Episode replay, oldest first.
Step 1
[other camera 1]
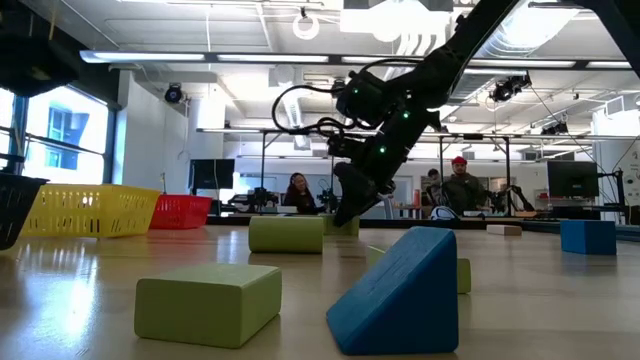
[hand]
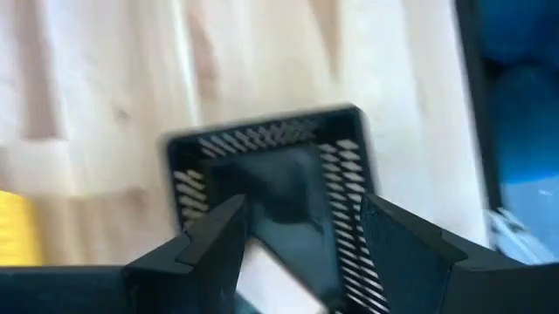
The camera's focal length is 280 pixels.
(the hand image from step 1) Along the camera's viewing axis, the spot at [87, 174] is eighteen centimetres out.
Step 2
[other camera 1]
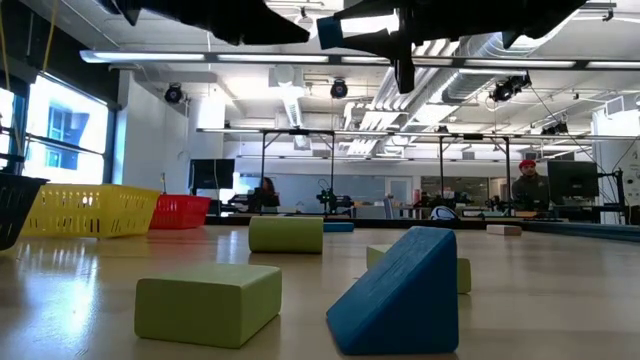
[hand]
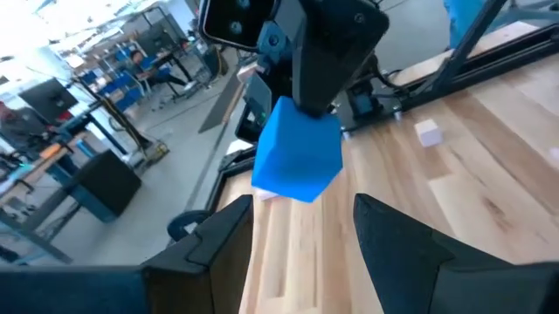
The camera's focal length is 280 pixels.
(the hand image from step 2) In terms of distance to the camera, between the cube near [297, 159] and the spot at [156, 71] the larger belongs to the spot at [156, 71].
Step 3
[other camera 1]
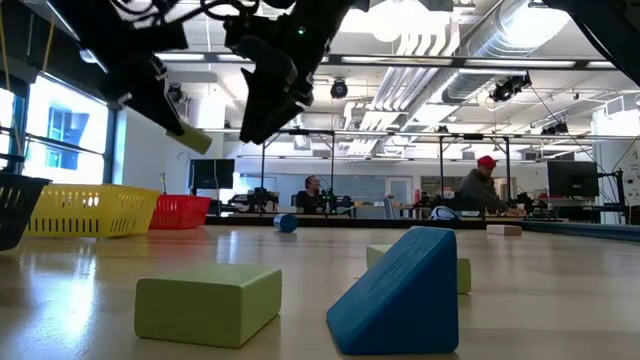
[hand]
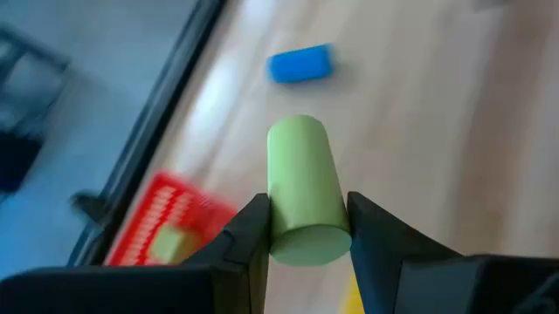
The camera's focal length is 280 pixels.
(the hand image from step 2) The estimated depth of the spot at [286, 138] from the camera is eleven centimetres.
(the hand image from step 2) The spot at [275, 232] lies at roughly forty-eight centimetres from the camera.
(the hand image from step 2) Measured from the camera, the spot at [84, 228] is three hundred forty-one centimetres away.
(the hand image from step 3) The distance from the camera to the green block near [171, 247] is twenty-seven centimetres.
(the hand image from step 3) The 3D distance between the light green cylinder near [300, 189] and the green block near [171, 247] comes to twenty-two centimetres.
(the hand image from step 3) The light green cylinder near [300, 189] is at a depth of ten centimetres.
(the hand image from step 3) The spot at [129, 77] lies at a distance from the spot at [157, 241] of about two hundred thirteen centimetres.
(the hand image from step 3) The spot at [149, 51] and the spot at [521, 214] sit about two hundred thirty-one centimetres from each other.
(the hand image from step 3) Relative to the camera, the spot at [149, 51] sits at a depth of two hundred four centimetres.
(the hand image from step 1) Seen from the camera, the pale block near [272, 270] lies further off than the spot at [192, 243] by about eleven centimetres.
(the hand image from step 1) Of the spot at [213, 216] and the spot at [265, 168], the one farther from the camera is the spot at [265, 168].
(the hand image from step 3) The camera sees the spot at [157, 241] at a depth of twenty-eight centimetres.
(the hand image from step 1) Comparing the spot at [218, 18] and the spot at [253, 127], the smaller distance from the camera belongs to the spot at [253, 127].
